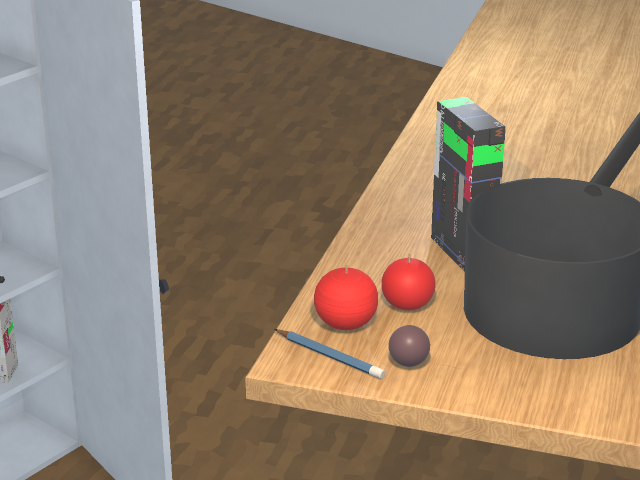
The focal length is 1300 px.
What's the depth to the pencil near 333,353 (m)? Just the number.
1.3
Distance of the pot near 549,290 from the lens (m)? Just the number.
1.3
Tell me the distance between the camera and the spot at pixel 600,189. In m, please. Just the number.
1.5
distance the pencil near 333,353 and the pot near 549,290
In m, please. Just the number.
0.2
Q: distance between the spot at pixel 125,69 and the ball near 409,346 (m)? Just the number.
0.9
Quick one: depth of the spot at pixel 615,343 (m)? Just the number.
1.4
